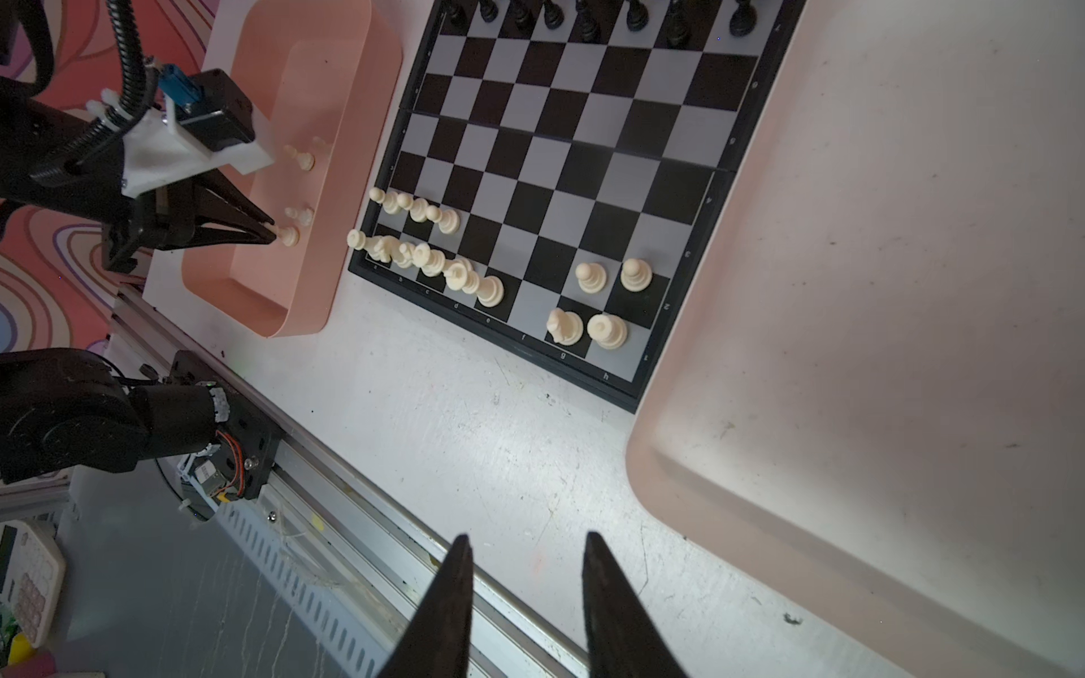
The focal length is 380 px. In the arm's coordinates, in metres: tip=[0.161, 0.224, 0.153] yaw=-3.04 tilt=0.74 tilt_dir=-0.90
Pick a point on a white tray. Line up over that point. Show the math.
White tray: at (880, 294)
Where the gripper would land: (627, 460)
Offset right in the image ≈ 0.119 m
Offset up in the image ≈ 0.078 m
Image right, in the arm's axes = (cos(yaw), sin(yaw)) = (cos(-3.04), sin(-3.04)) = (-0.995, -0.101)
Image up, in the arm's axes = (-sin(yaw), cos(yaw)) = (0.101, -0.995)
Move = offset right × image right + offset up × image up = 0.119 × (-0.995, -0.101) + 0.078 × (0.101, -0.995) = (-0.111, -0.090) m
Target = tip + move = (0.161, 0.224) + (-0.111, -0.090) = (0.050, 0.134) m
Length of the move = √((-0.111)² + (-0.090)²) = 0.143 m
Already lined up (within 0.02 m)? 0.143 ≥ 0.02, so no
